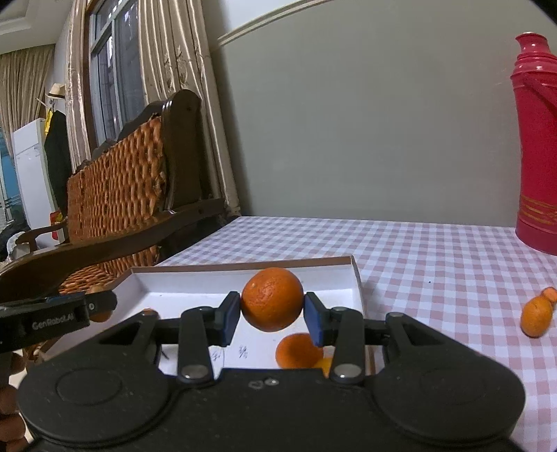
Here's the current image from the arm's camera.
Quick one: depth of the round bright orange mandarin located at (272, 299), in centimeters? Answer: Looks like 12.8 cm.
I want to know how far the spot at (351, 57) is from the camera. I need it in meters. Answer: It's about 0.445 m away.
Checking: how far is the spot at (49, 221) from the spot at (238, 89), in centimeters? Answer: Around 224.0 cm.
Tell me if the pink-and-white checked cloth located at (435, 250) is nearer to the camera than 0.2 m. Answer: no
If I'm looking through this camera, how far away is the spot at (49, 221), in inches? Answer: 67.4 in or so.
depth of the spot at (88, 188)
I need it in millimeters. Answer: About 1093 mm.
